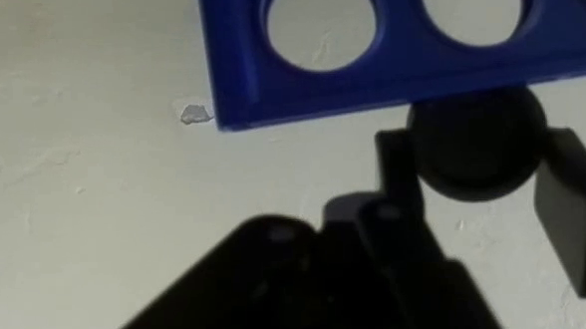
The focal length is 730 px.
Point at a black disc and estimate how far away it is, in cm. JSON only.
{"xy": [476, 149], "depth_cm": 15.9}
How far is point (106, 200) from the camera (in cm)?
32.5
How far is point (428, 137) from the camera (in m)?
0.159
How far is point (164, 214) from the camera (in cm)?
32.7
